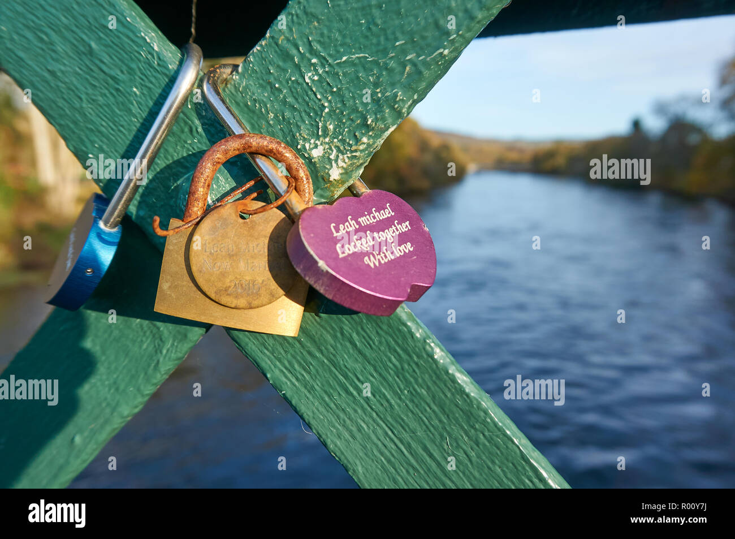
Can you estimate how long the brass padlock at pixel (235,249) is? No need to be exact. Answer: 5 cm
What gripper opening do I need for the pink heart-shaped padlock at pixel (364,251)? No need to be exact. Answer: 4 cm
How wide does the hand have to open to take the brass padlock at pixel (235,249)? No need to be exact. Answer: 4 cm
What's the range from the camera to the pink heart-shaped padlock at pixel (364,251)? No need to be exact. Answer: 18 cm
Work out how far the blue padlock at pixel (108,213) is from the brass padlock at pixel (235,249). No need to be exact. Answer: 4 cm
